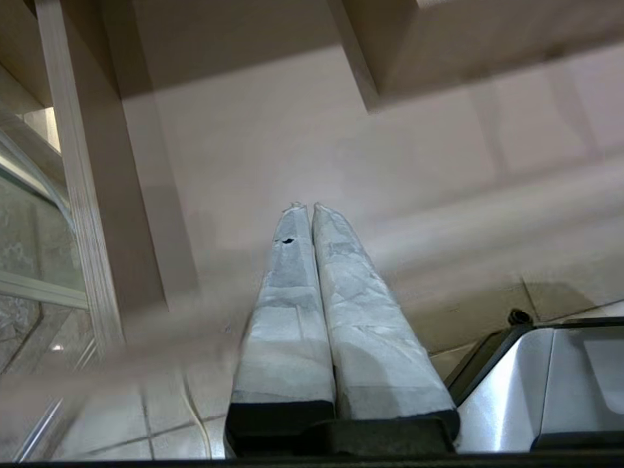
(1) Tell me whether the spot at pixel (x=51, y=353) is closer to the camera than the spot at pixel (x=392, y=95). Return a boolean.
Solution: False
(2) What distance separates the spot at pixel (x=62, y=429) from the spot at pixel (x=369, y=186)? [cm]
Solution: About 52.3 cm
(3) Next, the distance between the spot at pixel (x=398, y=90) and the spot at pixel (x=2, y=98). [cm]
Solution: About 37.9 cm
(4) How far are the spot at pixel (x=51, y=353) and the spot at pixel (x=392, y=95) from each other? [cm]
Solution: About 55.3 cm
(5) Can you tell how far the spot at pixel (x=398, y=90) is from the camera? [cm]
Solution: About 42.2 cm
(6) closer one? the spot at pixel (x=369, y=186) / the spot at pixel (x=62, y=429)
Solution: The spot at pixel (x=369, y=186)
